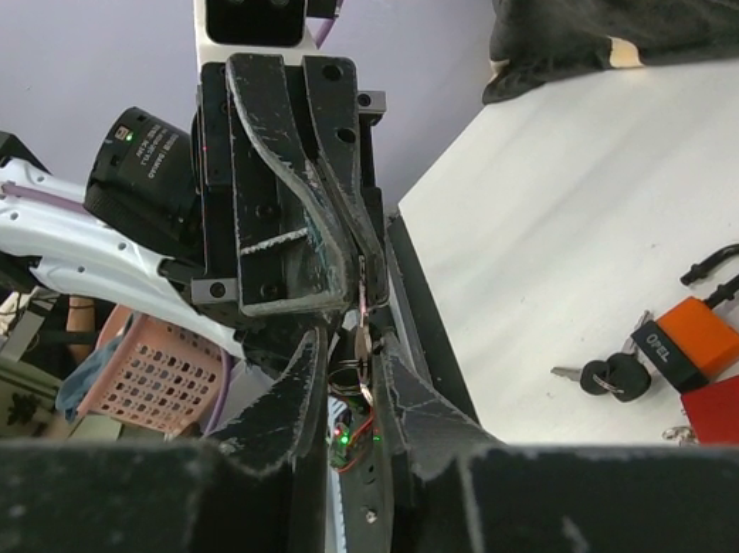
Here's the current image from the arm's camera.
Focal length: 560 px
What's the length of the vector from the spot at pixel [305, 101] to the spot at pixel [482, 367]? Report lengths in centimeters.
~30.1 cm.
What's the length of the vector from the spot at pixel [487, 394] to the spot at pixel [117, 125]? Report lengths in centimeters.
~31.7 cm.
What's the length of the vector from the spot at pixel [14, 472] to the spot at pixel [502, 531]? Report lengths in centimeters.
~2.9 cm.
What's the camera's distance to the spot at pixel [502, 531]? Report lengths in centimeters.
~3.2 cm.
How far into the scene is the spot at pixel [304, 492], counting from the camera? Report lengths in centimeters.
~5.0 cm.
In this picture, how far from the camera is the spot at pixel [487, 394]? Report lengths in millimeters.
~431 mm.
